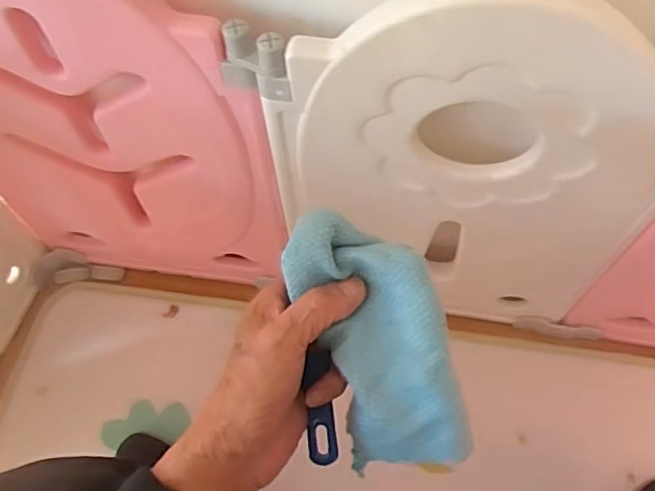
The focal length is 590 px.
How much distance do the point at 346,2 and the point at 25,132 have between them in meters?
0.43

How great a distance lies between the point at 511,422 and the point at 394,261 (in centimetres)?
58.7

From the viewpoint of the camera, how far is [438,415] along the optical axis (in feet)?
1.15

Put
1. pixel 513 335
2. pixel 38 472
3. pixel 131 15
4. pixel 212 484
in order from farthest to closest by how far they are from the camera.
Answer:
pixel 513 335, pixel 131 15, pixel 38 472, pixel 212 484

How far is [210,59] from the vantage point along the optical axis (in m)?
0.52

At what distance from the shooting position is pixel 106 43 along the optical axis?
52.0 cm

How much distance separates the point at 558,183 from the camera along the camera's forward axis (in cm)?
56.4

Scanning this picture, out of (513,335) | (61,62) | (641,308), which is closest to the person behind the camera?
(61,62)

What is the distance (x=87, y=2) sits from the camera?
0.48m

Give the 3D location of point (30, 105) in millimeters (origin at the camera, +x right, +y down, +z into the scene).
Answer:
(-320, -153, 640)

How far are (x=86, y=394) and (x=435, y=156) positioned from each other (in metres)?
0.66

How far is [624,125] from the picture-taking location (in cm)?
47.5

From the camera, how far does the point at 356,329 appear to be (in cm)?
35.8

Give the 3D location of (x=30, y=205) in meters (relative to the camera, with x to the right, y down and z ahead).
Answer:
(-0.446, -0.064, 0.906)

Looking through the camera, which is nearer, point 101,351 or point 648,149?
point 648,149

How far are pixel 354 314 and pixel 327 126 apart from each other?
0.815 feet

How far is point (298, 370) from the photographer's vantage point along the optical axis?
345 mm

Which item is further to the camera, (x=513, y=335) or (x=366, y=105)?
(x=513, y=335)

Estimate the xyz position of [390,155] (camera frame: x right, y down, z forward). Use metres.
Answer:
(0.063, -0.091, 0.577)

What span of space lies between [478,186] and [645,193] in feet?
0.52

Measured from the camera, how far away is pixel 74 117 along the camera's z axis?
0.65 metres

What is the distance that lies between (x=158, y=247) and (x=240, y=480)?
2.034 ft

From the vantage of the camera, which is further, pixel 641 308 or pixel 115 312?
pixel 115 312
